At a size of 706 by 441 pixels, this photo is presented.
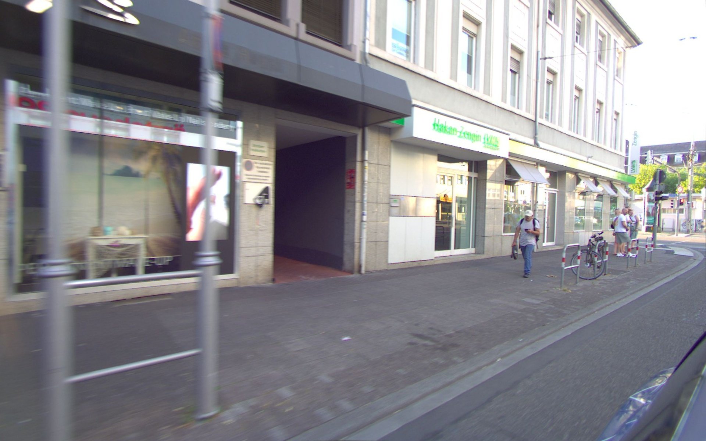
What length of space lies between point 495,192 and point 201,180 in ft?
30.1

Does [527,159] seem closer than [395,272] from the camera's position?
No

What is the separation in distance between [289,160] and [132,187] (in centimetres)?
510

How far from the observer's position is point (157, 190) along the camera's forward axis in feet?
19.6

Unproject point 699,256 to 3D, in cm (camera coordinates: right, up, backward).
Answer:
(1300, -143, -1353)

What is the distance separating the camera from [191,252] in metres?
5.81

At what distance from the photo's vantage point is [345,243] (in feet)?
27.2

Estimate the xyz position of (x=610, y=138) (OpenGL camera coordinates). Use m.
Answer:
(13.62, 3.87, -18.97)

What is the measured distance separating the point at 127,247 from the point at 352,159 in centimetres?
463

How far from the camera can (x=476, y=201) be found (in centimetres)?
1177

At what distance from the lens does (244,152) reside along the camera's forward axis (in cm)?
633

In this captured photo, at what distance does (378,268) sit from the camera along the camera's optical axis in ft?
28.0

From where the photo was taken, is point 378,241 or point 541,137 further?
point 541,137

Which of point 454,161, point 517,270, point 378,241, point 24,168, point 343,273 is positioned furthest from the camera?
point 454,161

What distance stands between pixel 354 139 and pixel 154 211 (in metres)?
4.24

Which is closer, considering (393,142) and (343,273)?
(343,273)

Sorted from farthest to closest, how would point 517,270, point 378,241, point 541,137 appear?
point 541,137 > point 517,270 > point 378,241

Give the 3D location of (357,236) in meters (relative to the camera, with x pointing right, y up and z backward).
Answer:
(0.20, -0.42, -8.08)

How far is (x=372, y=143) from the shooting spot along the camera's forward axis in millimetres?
8281

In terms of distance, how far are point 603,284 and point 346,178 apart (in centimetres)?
596

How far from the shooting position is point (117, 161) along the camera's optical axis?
5.59 meters

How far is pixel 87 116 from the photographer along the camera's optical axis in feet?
17.6

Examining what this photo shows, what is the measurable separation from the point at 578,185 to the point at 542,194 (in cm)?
364
